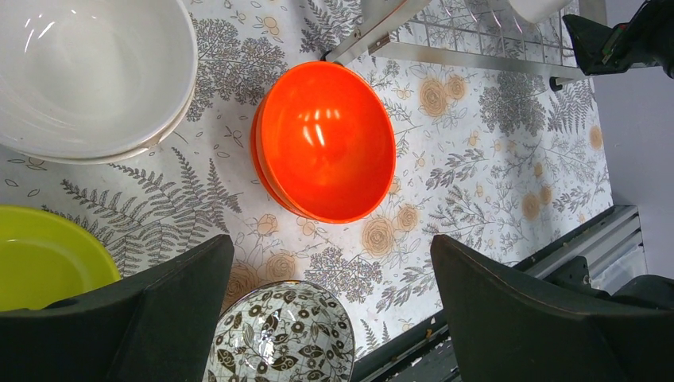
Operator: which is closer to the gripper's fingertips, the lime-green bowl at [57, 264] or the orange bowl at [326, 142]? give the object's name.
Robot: The orange bowl.
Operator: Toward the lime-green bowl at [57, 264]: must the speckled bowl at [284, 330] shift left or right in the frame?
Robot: Left.
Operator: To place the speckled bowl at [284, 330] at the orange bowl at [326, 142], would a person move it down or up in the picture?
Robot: Up.
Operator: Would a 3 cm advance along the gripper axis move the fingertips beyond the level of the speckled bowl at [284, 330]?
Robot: Yes.
